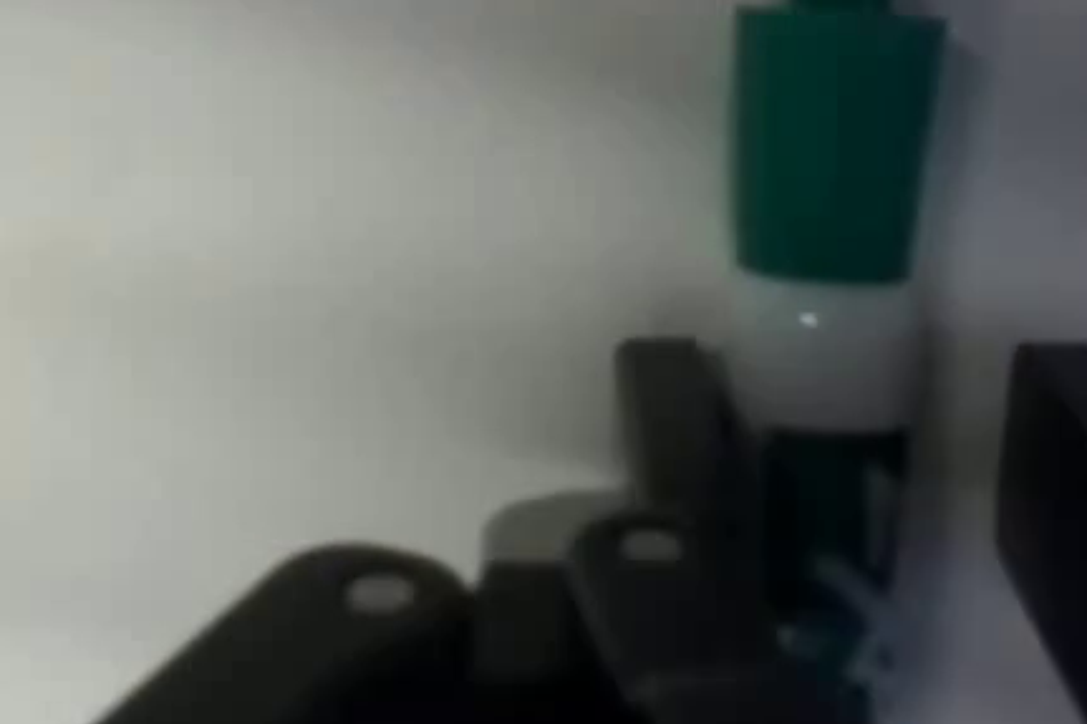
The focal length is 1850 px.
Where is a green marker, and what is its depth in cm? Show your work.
Location: (833, 92)
Edges: (732, 309), (921, 320)
Apparent span = sqrt((921 - 732)^2 + (320 - 309)^2) = 189 px
Actual span ≈ 1.7 cm
Distance from the camera = focal length * actual span / apparent span = 1850 * 1.7 / 189 = 16.6 cm
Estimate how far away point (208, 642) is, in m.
0.115
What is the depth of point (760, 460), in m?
0.167
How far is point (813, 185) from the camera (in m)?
0.160
